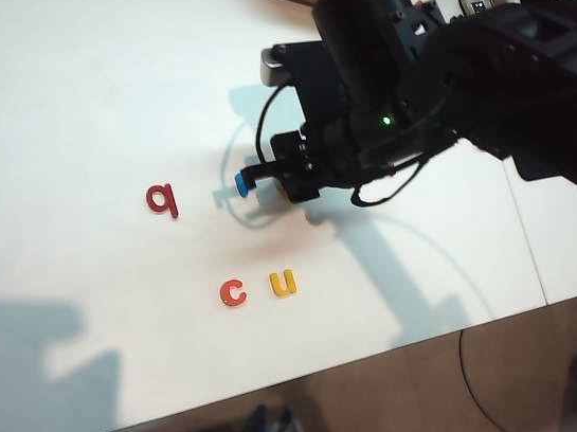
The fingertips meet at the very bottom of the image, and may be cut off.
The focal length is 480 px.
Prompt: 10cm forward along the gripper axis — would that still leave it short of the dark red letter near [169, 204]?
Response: yep

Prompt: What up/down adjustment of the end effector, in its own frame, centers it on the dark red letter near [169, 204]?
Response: down by 10.8cm

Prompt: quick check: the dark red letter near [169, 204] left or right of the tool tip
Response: left

